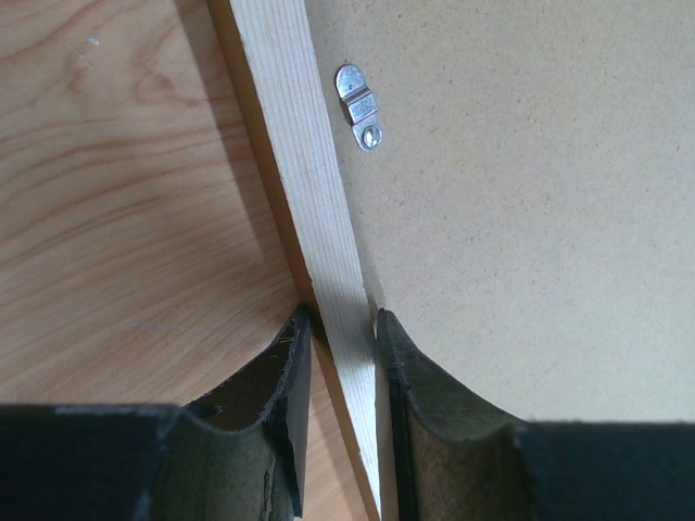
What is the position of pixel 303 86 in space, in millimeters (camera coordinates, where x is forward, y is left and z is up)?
(115, 11, 43)

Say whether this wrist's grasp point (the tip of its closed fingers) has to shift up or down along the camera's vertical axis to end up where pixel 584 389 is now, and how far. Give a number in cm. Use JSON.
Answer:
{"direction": "down", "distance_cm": 4.8}

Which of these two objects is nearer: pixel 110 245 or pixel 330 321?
pixel 110 245

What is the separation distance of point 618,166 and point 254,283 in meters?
0.15

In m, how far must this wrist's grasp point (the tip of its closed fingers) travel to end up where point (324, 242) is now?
0.03

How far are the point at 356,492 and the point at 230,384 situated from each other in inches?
5.66

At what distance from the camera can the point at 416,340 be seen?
0.572 ft

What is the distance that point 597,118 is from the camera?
16.6 centimetres

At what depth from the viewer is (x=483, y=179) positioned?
15.6 cm

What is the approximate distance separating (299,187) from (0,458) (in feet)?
0.32

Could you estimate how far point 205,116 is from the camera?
11.4 centimetres

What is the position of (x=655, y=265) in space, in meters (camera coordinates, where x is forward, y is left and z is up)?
(0.223, -0.148, -0.002)

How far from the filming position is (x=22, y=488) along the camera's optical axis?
0.101 ft

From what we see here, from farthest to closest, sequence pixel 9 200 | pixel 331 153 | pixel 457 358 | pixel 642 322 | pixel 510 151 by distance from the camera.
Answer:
pixel 642 322, pixel 457 358, pixel 510 151, pixel 331 153, pixel 9 200

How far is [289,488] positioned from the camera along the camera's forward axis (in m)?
0.09

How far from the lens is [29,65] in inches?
3.75

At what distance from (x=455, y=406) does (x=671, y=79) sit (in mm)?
169

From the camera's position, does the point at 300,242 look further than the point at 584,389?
No

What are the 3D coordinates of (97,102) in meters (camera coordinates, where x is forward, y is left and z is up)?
(0.103, 0.055, 0.035)

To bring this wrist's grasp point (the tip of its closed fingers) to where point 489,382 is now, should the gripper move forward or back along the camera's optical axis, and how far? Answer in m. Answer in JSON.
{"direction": "forward", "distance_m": 0.055}

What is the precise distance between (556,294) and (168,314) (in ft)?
0.51

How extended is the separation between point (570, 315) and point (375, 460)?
0.352 ft

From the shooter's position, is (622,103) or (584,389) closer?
(622,103)

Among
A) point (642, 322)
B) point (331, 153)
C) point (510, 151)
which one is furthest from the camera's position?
point (642, 322)

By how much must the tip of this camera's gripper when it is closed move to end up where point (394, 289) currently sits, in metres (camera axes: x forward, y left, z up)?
(0.010, -0.017, 0.009)

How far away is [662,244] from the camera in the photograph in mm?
218

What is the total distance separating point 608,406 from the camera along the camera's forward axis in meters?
0.26
